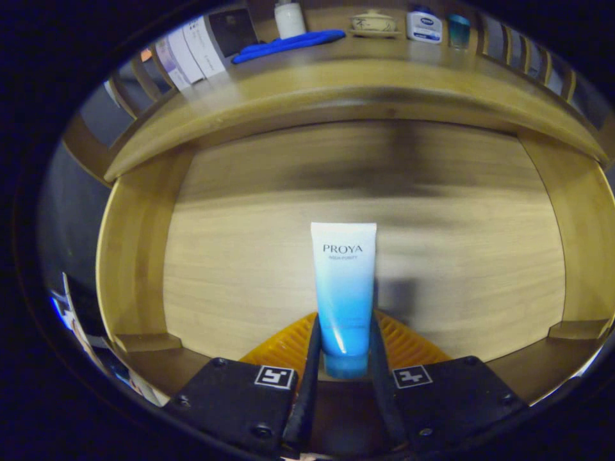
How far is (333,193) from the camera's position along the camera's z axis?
0.645 ft

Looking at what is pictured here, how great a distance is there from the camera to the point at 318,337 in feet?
0.374

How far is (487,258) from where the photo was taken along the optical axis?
131 millimetres

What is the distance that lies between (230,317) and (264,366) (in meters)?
0.125

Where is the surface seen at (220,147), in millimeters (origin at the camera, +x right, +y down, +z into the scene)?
(-145, -147, 281)

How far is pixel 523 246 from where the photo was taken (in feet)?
0.388

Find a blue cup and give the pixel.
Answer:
(459, 29)

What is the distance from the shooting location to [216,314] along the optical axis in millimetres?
185

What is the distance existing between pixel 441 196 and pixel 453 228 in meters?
0.039

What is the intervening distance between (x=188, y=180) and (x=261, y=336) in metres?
0.268

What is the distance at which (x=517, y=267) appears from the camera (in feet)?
0.376

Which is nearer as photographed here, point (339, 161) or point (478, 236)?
point (478, 236)

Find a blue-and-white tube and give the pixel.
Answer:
(343, 288)

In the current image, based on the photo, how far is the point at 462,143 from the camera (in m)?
0.177

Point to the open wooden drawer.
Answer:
[132, 255]

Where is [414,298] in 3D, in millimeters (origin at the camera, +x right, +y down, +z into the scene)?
(84, 64, 141)

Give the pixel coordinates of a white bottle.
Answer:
[289, 18]

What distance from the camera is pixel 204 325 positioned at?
0.184 m

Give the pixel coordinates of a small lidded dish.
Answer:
(373, 24)

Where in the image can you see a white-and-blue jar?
(424, 25)

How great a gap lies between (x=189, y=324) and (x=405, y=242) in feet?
0.849
